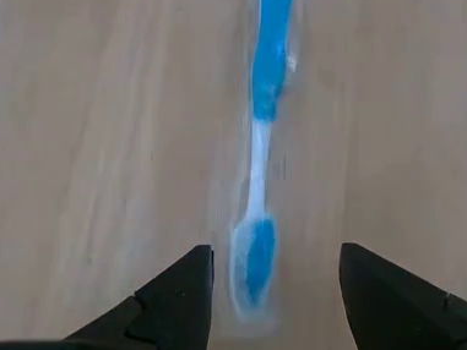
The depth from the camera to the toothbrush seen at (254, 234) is 13 centimetres.
